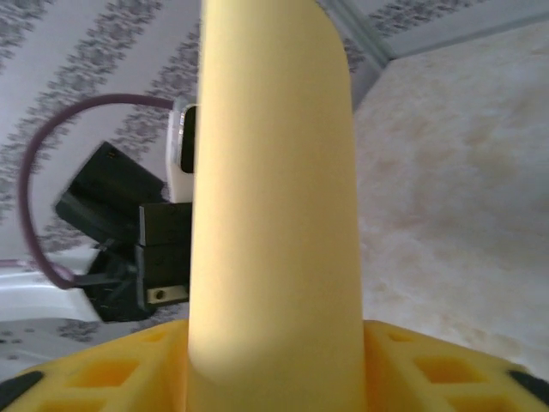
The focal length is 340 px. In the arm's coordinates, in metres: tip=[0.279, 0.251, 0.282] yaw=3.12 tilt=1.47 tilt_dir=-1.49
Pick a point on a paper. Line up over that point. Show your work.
Paper: pixel (274, 189)
Going straight down, the gripper lands: below the picture
Offset right in the picture: about 0.031 m
Offset up in the picture: about 0.007 m
Picture right, in the arm's axes = (cos(yaw), sin(yaw)) = (cos(3.12), sin(3.12)) = (-1.000, 0.022)
Picture up, in the arm's axes = (-sin(yaw), cos(yaw)) = (-0.022, -1.000)
Move = offset right * picture right + offset up * picture up = 0.031 * (-1.000, 0.022) + 0.007 * (-0.022, -1.000) = (-0.031, -0.006) m
New position = tip + move = (0.279, 0.251) + (-0.031, -0.006) = (0.248, 0.245) m
Length of the move = sqrt((-0.031)^2 + (-0.006)^2) = 0.032 m
Lined up before the move (within 0.02 m)? 0.032 >= 0.02, so no
